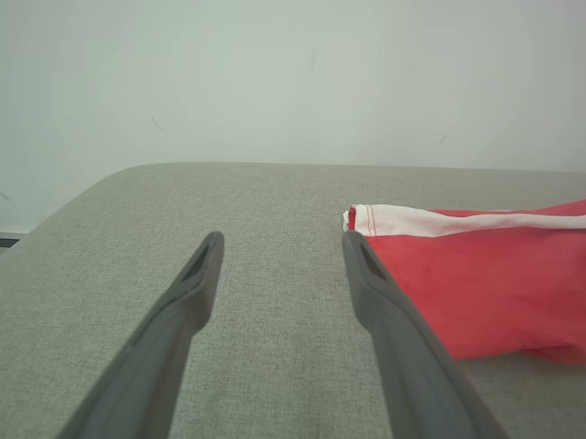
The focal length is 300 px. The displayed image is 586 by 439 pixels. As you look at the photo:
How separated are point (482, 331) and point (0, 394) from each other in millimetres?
303

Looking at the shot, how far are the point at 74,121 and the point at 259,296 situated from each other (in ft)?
2.23

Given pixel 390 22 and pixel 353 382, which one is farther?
pixel 390 22

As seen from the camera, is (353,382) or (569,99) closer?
(353,382)

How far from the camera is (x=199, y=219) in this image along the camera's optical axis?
319 mm

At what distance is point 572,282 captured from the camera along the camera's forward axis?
0.672 feet

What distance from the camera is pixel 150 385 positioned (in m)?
0.06

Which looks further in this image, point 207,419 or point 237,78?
point 237,78

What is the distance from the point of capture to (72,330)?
0.20 m

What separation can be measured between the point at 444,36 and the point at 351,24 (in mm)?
166

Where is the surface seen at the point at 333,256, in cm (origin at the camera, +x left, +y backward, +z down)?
(-3.6, -26.5, 3.3)

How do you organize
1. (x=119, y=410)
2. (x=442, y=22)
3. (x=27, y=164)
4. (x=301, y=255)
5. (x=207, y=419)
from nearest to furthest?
(x=119, y=410), (x=207, y=419), (x=301, y=255), (x=442, y=22), (x=27, y=164)

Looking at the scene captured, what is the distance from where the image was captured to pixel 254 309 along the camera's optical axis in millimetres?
219

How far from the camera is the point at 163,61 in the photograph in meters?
0.57

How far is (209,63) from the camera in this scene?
57.6 centimetres

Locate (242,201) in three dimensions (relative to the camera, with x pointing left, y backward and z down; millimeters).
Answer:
(61, -351, -21)

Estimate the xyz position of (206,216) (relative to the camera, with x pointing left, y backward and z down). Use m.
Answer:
(0.095, -0.323, -0.003)

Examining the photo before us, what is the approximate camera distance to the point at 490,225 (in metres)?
0.27

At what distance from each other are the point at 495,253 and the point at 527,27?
0.52 meters

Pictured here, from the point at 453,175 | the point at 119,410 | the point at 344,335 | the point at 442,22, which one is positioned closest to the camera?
the point at 119,410

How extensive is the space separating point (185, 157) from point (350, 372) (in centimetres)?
60.9

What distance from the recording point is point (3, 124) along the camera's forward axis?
64.5 centimetres

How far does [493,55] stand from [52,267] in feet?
2.43
